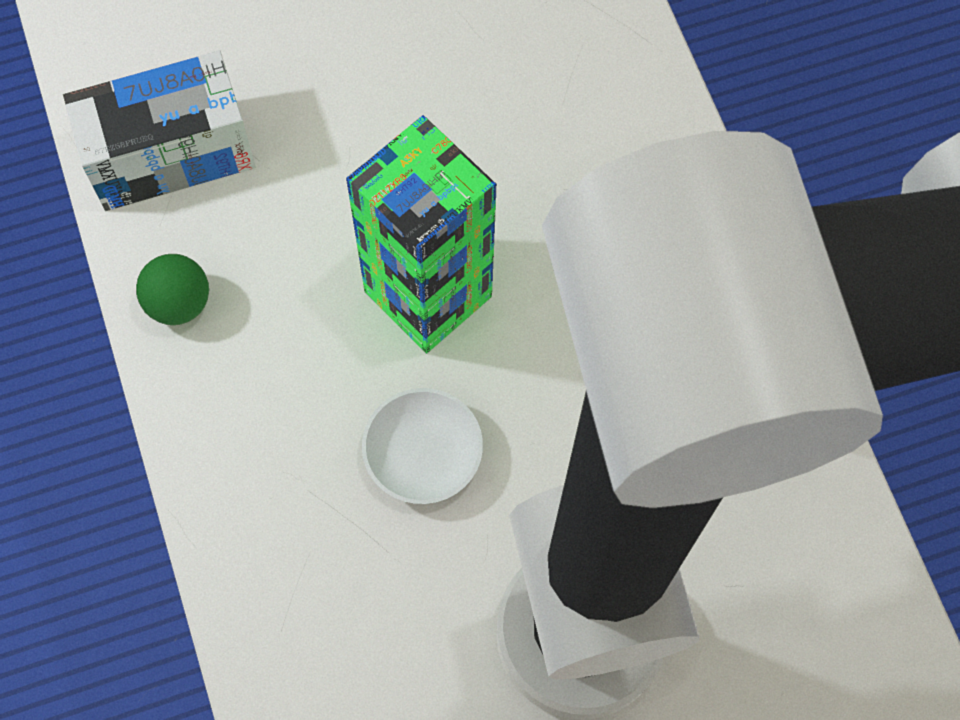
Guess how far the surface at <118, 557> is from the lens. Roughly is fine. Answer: around 1745 mm
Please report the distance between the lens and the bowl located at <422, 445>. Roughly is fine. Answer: around 1124 mm
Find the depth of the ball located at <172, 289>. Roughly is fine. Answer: around 1115 mm
